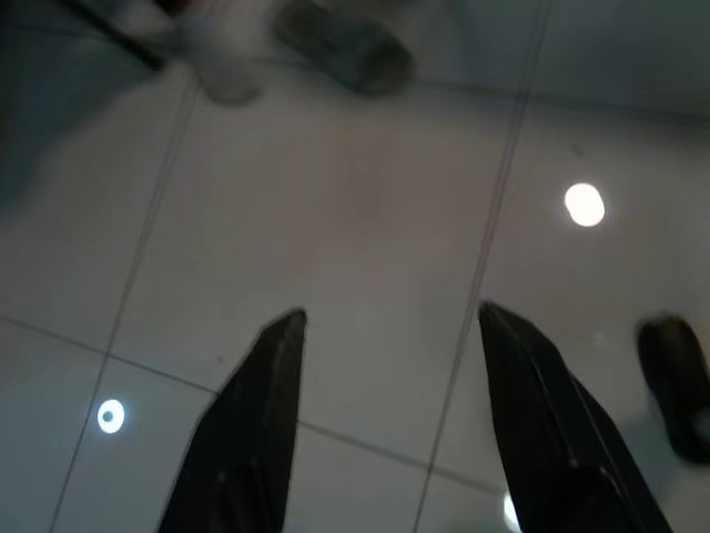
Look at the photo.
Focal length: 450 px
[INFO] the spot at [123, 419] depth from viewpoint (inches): 33
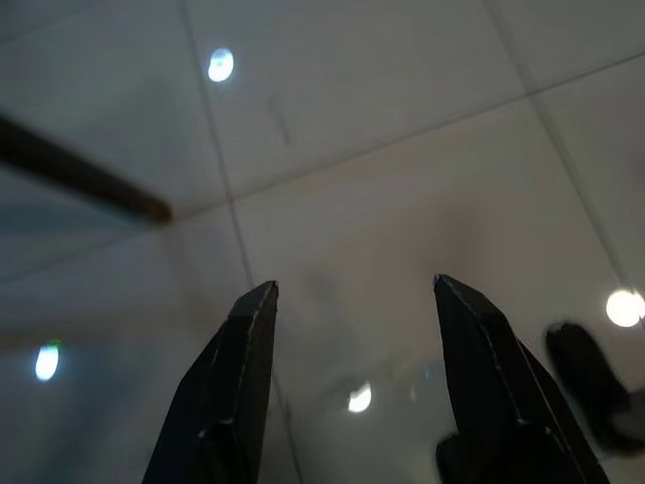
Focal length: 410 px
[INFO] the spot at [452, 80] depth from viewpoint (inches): 32
